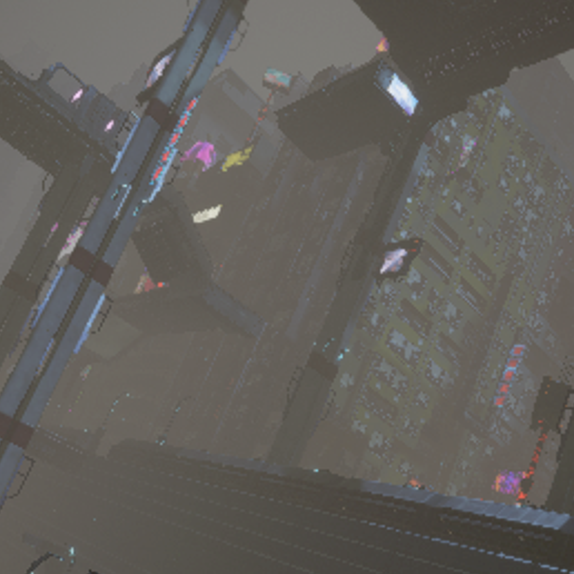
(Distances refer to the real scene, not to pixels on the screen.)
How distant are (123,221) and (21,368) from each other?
30.1ft

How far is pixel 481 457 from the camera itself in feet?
234

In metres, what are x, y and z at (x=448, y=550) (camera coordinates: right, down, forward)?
(6.13, 10.04, 26.17)

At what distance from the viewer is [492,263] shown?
74915 mm

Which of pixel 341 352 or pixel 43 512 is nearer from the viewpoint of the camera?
pixel 341 352

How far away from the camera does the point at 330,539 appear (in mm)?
30548

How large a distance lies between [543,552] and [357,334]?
38.4m

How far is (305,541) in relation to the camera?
3148 cm

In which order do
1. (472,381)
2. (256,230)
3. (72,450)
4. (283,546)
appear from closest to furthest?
1. (283,546)
2. (72,450)
3. (472,381)
4. (256,230)

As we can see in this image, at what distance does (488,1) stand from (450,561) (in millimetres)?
31631

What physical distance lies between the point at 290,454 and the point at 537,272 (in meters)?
46.6

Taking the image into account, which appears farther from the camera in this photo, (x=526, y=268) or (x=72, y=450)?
(x=526, y=268)

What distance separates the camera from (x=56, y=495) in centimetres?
5330

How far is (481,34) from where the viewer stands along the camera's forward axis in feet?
149

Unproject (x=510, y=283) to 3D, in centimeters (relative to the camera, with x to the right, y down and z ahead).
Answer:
(2198, 31, 7433)

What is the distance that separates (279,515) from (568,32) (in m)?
30.4

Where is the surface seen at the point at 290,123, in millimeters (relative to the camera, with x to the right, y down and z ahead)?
(13, -12109, 59268)

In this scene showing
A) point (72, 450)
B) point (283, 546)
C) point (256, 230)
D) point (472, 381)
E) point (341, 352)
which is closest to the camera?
point (283, 546)

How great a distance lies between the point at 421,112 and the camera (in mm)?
51643

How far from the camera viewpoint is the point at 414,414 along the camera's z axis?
66224mm

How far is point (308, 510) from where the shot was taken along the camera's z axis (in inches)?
1282

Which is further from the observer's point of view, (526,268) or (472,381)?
(526,268)

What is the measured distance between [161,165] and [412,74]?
779 inches
